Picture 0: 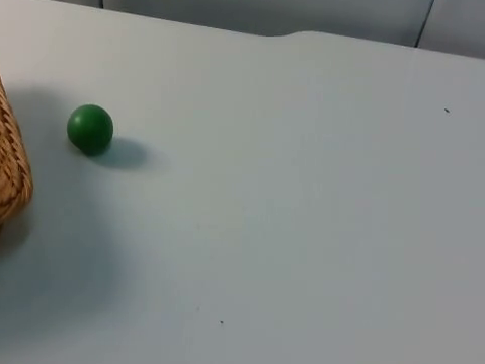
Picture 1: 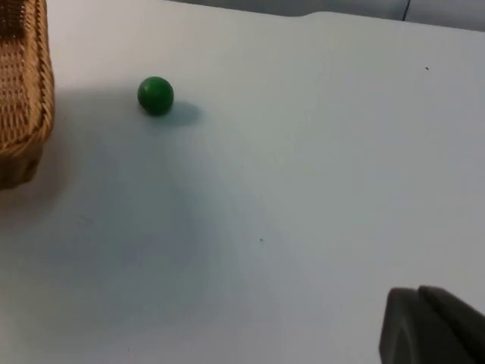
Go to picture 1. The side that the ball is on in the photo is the left.
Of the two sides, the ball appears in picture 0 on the left.
